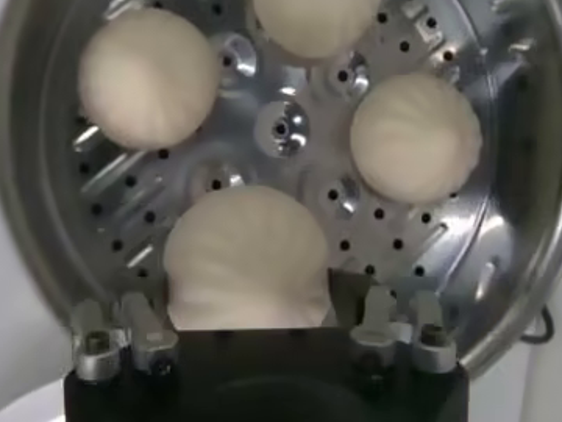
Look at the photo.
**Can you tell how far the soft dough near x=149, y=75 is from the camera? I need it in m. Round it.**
0.26 m

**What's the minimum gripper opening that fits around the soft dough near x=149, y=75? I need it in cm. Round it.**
7 cm

